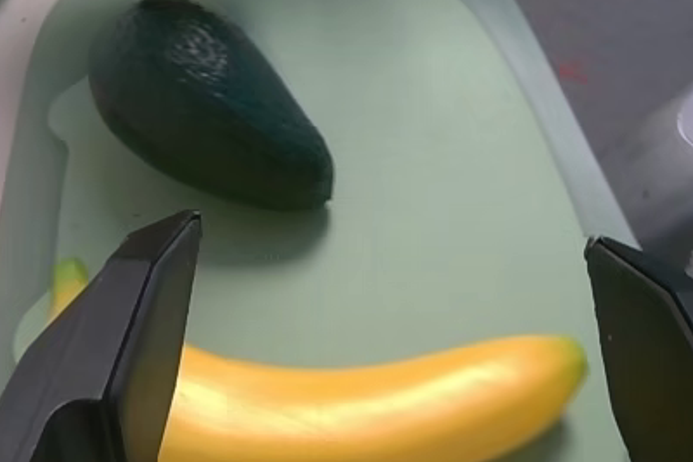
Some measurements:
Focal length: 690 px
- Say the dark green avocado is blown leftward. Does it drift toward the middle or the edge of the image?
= the edge
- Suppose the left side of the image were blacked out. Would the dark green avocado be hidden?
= yes
